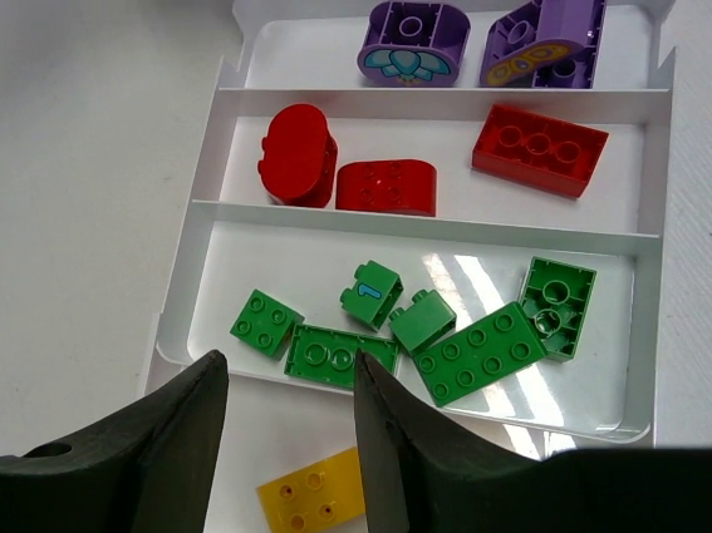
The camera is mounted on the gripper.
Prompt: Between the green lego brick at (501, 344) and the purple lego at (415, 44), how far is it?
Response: 7.2 inches

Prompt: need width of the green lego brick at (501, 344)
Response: 1.2 inches

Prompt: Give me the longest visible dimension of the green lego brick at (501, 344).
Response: 2.5 inches

